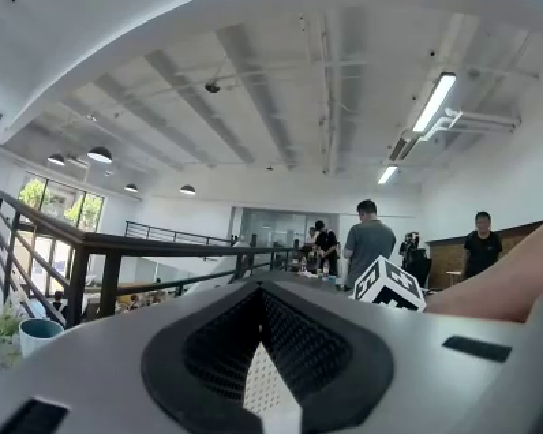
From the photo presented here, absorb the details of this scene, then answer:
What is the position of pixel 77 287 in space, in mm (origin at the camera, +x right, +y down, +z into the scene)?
(-696, 287, 573)

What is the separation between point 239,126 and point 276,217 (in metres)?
2.99

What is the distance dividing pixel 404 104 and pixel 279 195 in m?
4.14

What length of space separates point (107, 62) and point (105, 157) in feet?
10.04

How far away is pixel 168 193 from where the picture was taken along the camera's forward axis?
6787 mm

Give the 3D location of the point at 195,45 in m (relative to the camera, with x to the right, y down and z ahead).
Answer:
(-1.083, -2.442, 2.237)

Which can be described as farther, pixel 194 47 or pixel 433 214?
pixel 433 214

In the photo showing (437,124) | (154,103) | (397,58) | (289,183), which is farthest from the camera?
(289,183)

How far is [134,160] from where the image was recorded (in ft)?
19.83

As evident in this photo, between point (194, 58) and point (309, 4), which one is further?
point (194, 58)

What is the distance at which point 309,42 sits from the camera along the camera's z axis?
1902mm

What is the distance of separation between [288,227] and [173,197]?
4072 millimetres

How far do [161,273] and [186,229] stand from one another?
2.95 meters

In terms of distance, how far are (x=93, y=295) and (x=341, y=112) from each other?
30.189ft

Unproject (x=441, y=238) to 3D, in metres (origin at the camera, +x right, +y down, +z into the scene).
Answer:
(4.056, 0.633, 4.276)

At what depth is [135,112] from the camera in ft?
12.15

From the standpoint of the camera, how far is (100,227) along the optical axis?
19.766 feet

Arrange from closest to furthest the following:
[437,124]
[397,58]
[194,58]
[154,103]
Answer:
1. [397,58]
2. [437,124]
3. [194,58]
4. [154,103]

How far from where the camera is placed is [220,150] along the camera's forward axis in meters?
5.87

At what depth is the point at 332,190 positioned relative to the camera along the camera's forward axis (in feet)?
19.43

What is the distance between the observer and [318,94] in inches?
117.91

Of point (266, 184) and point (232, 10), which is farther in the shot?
point (266, 184)

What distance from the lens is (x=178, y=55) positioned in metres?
2.41
